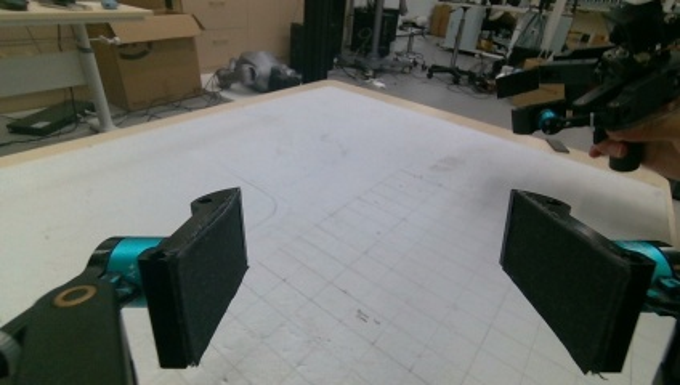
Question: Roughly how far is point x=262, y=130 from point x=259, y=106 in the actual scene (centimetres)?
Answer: 9.1 cm

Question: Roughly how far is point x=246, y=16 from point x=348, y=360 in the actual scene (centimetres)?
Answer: 318.3 cm

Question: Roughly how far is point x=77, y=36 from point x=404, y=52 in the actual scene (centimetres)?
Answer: 301.6 cm

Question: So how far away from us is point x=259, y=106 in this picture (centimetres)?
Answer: Estimated at 51.2 cm.

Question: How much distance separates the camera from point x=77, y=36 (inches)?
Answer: Roughly 60.1 in from the viewpoint.

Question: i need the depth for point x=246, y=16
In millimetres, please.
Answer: Its depth is about 2860 mm.

